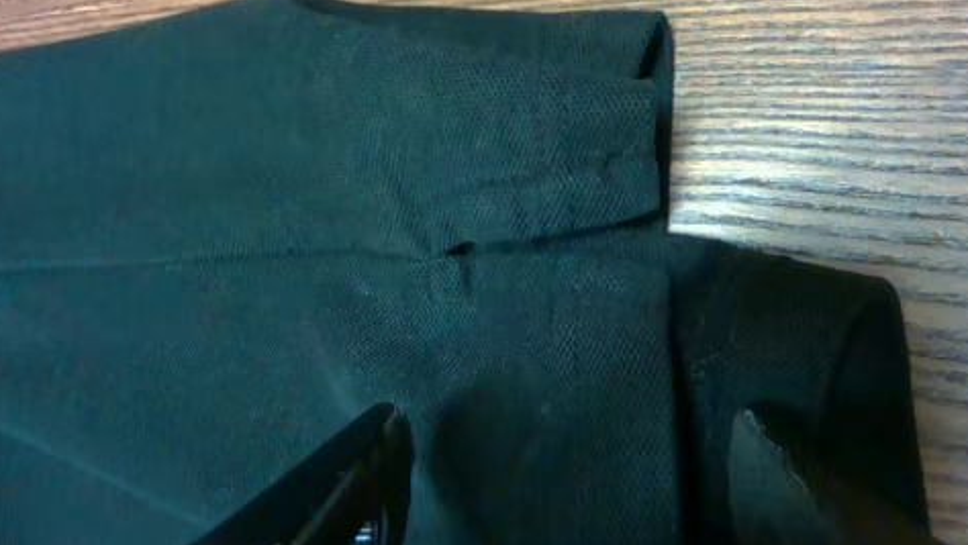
(1) gripper to the black garment at pixel (295, 203) move?? left right up down fwd back
No need to be exact.
Solution: 6 cm to the left, 1 cm up, 6 cm forward
